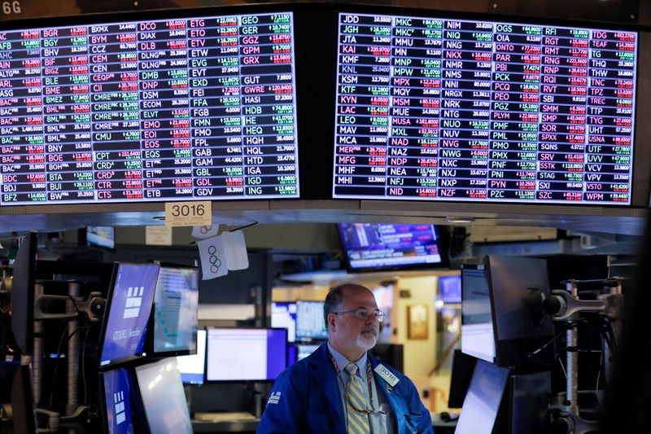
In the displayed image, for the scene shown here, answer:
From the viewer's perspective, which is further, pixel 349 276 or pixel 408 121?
pixel 349 276

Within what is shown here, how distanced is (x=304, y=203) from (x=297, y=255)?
4.84m

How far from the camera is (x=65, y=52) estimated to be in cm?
323

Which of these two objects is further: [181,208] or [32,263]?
[181,208]

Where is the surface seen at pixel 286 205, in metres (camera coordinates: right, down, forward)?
(-0.16, -0.04, 3.08)

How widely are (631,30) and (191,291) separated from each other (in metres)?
2.41

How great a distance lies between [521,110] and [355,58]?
28.6 inches

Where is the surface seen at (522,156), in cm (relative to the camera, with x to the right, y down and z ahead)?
(81, -25, 322)

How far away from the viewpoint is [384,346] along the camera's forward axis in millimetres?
7922

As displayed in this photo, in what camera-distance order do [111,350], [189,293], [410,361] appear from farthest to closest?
[410,361], [189,293], [111,350]

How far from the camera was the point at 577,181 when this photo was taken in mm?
3266

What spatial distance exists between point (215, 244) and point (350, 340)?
0.88 metres

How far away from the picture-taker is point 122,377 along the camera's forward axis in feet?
10.6

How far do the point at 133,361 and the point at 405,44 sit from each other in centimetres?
177

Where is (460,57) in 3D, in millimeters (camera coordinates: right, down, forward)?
(542, -641, 3139)

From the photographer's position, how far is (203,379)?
19.9 feet

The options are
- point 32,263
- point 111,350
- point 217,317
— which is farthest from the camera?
point 217,317

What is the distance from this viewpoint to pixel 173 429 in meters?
3.60

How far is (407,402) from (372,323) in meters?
0.38

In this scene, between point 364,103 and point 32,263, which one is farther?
point 364,103

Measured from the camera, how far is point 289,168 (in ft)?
10.1

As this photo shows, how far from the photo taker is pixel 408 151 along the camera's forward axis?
10.3 ft

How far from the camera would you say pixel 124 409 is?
126 inches
